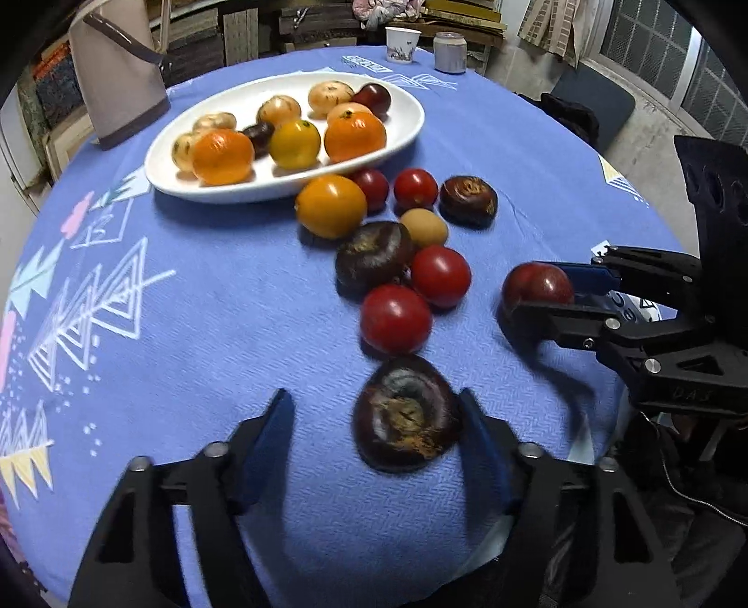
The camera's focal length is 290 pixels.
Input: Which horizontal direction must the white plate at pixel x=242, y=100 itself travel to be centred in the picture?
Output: right
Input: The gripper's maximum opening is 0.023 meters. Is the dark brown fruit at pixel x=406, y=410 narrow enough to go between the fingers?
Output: no
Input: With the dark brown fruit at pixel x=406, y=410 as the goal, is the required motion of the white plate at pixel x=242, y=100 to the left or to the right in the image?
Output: right
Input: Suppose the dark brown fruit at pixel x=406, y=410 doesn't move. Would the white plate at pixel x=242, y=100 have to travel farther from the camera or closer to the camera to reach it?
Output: closer
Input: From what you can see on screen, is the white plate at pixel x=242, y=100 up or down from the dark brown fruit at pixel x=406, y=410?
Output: up
